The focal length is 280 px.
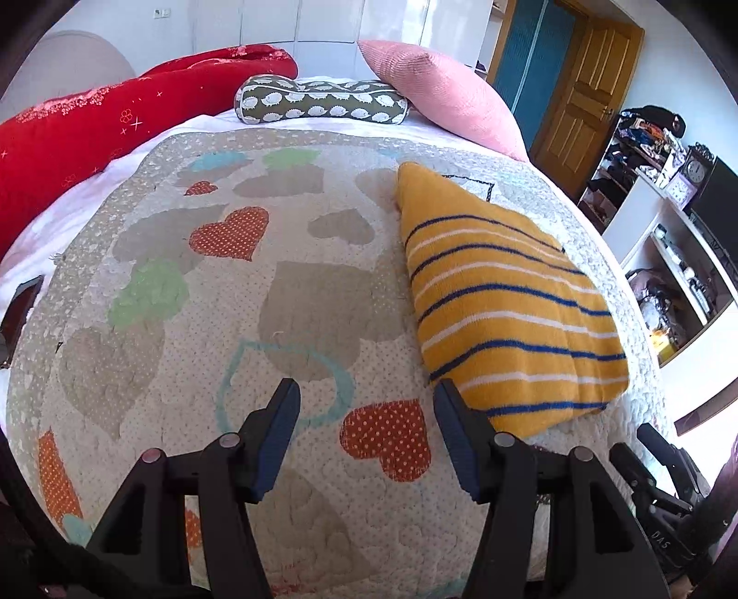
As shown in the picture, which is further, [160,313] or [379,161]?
[379,161]

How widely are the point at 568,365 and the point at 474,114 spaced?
558 millimetres

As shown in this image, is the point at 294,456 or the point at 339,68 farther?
the point at 339,68

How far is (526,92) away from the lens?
6.364 feet

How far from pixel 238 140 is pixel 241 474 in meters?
0.531

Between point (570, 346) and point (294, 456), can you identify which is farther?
point (570, 346)

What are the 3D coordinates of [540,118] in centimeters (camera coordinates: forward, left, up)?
(214.0, -190.7, 211.9)

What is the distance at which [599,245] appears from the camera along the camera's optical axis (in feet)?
1.275

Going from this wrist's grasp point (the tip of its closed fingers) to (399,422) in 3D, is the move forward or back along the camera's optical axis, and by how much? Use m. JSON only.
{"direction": "forward", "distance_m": 0.045}

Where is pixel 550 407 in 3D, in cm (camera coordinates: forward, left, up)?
(15.2, -12.1, -6.4)

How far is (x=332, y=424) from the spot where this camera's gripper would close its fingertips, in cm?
5.7

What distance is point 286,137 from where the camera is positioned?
42.9cm

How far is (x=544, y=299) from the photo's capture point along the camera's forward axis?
0.184 metres

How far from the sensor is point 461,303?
0.606ft

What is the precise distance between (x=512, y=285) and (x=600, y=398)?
0.441 feet

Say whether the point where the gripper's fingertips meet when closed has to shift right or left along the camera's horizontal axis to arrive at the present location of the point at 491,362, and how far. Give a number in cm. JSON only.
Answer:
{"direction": "right", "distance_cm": 7.5}

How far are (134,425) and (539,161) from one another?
3396mm

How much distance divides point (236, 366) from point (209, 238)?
0.523 ft

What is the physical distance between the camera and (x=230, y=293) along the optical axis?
0.224 m

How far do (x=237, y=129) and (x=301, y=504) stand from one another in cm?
61.3

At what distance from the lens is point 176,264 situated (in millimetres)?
237

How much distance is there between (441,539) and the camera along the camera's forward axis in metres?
0.130

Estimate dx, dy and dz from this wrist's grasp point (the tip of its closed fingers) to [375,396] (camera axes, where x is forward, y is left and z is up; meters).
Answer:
(0.054, -0.006, -0.023)

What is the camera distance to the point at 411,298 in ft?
0.795

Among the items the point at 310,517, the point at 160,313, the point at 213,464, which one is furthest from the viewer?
the point at 160,313

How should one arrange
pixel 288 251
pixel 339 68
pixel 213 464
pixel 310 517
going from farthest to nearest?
1. pixel 339 68
2. pixel 288 251
3. pixel 310 517
4. pixel 213 464

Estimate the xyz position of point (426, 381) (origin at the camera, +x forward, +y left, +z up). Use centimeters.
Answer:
(19.7, -4.3, -5.0)
